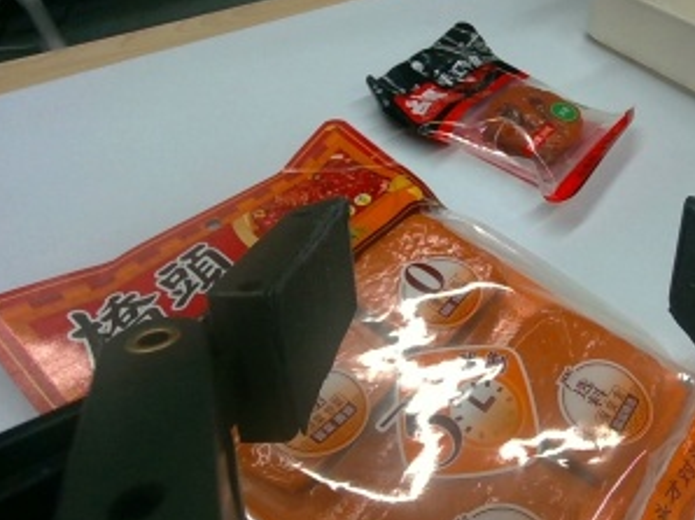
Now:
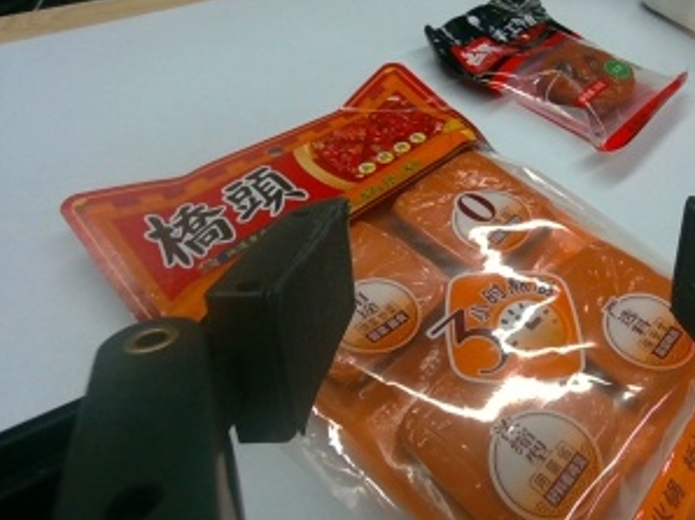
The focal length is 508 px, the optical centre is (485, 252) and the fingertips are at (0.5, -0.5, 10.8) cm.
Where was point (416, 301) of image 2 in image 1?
[364, 390]
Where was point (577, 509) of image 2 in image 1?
out of view
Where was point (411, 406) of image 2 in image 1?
[361, 512]
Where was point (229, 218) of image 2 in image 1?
[163, 305]
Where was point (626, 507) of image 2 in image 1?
out of view
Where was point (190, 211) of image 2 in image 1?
[120, 301]
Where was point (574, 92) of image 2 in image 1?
[522, 139]
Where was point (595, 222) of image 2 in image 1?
[549, 280]
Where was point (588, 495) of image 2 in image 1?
out of view
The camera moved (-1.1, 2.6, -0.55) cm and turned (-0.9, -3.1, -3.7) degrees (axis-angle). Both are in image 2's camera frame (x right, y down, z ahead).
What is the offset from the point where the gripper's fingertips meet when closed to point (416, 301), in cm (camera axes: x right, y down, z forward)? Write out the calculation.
Match in image 1: (364, 390)
Lens distortion: small
With the camera's turn undone = (364, 390) rotated by (0.9, 3.1, 3.7) degrees = (385, 373)
Shift in y = 373 - 301 = 72 px
Pixels from centre = 373 - 252 = 121 px
Depth = (focal length * move down - pixels from centre * move ahead) / shift = (508 * 2.6 - 121 * (-0.55)) / 72 = (1320.8 - (-66.55)) / 72 = 1387.35 / 72 = 19.3 cm
Right of the camera = (x - centre x) * depth / focal length = (416 - 485) * 19.3 / 508 = -2.6 cm
Down from the camera = (y - centre y) * depth / focal length = (301 - 252) * 19.3 / 508 = 1.9 cm
From the fingertips = (right, down, depth) - fingertips = (-2.6, 1.9, 19.3) - (0.5, -0.5, 10.8) = (-3.1, 2.4, 8.5) cm
Between the fingers? no
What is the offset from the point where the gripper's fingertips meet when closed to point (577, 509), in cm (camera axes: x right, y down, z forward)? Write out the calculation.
Match in image 1: out of view, so can't triangulate
Depth ~ 15.0 cm
Right of the camera = (x - centre x) * depth / focal length = (577 - 485) * 15.0 / 508 = 2.7 cm
Down from the camera = (y - centre y) * depth / focal length = (509 - 252) * 15.0 / 508 = 7.6 cm
From the fingertips = (right, down, depth) - fingertips = (2.7, 7.6, 15.0) - (0.5, -0.5, 10.8) = (2.2, 8.1, 4.2) cm
Between the fingers? no
